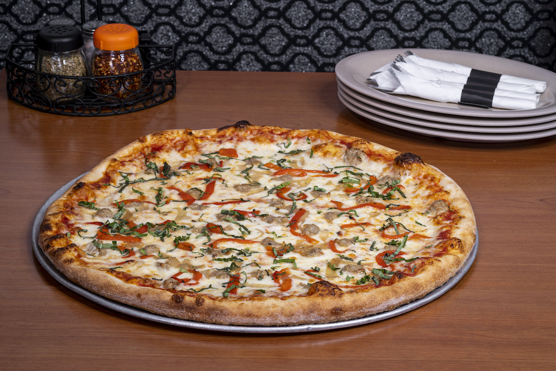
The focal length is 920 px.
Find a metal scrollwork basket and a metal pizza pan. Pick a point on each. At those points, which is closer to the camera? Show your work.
Metal scrollwork basket: at (87, 87), depth ≈ 123.1 cm
Metal pizza pan: at (214, 326), depth ≈ 81.8 cm
Depths: 81.8 < 123.1
Closer to the camera: metal pizza pan
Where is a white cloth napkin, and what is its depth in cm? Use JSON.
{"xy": [456, 84], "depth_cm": 122.2}
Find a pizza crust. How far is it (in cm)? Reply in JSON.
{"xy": [262, 308], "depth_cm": 82.0}
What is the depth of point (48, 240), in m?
0.905
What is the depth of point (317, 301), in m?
0.827
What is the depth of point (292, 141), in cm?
116.0
